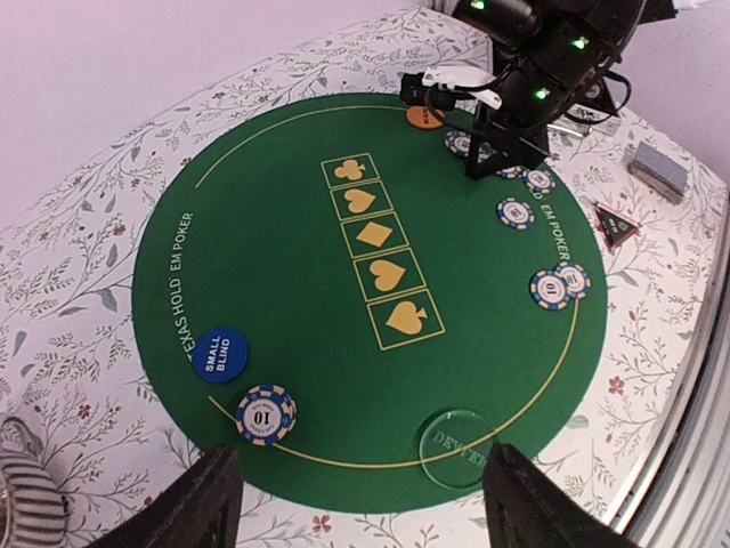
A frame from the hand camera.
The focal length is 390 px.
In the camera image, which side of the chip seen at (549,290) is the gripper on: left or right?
left
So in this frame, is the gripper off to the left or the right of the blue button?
right
